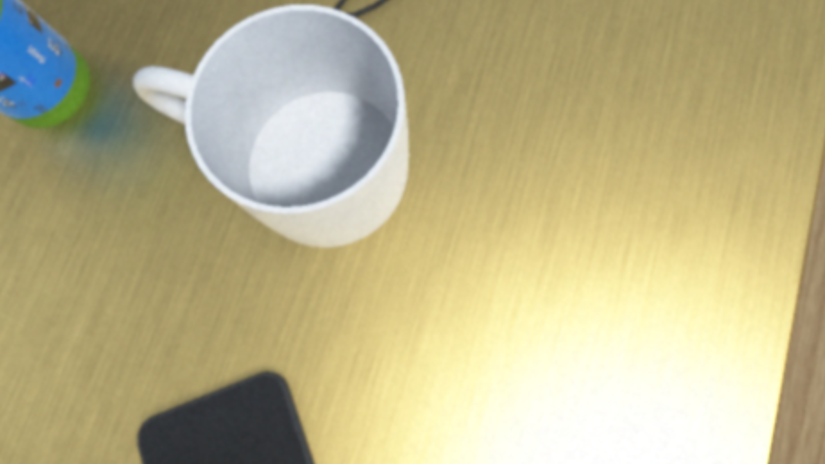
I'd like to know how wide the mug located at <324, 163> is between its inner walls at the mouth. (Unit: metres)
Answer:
0.079
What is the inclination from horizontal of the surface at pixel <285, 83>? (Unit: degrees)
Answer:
88
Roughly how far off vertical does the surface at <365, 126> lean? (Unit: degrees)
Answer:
90
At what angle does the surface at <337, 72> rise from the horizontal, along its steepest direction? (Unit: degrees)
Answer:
88
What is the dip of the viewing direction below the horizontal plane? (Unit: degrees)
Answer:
78
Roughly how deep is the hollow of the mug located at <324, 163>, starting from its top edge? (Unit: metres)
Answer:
0.077
